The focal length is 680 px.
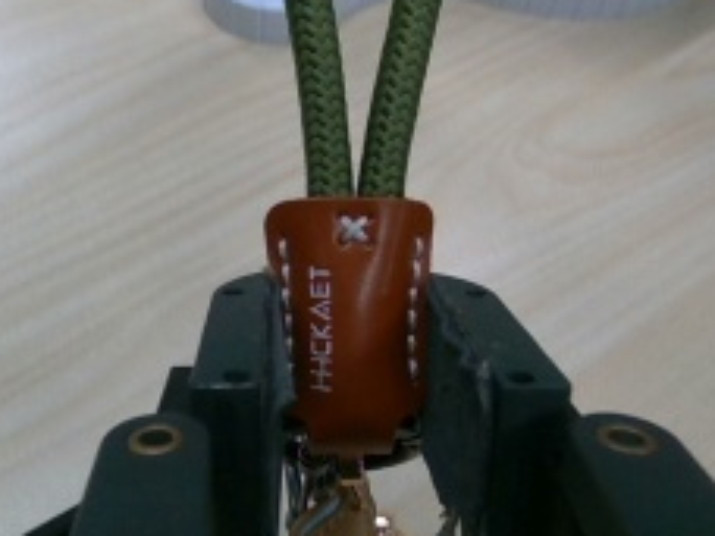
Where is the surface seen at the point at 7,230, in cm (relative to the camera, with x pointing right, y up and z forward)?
(-10.9, 1.2, 20.2)

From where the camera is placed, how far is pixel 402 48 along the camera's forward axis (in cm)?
9.0

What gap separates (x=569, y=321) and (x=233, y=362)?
157 mm

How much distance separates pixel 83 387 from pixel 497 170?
0.152 metres

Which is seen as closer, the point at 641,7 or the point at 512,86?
the point at 512,86

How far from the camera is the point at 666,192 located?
0.245m

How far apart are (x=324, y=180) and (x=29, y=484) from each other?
126 mm

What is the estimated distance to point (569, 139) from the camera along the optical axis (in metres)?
0.254

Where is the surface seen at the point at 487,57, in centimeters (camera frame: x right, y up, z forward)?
(5.0, 8.2, 27.2)

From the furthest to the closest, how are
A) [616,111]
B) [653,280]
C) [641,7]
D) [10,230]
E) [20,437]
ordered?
[641,7], [616,111], [653,280], [10,230], [20,437]

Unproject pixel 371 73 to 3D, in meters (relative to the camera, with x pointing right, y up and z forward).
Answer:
(0.005, 0.073, 0.259)

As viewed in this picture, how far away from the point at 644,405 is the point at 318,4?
0.521ft

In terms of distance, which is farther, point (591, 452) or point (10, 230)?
point (10, 230)

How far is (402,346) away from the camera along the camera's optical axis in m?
0.089

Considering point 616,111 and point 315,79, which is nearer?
point 315,79

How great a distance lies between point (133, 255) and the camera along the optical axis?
0.204 m

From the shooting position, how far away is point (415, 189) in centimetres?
23.1

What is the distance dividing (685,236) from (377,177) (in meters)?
0.180

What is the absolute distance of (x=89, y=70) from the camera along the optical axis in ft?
0.794

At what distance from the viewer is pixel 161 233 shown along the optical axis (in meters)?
0.209

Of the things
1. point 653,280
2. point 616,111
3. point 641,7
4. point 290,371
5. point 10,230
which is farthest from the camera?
point 641,7

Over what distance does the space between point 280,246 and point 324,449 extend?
28 millimetres

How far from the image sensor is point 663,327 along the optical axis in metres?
0.216
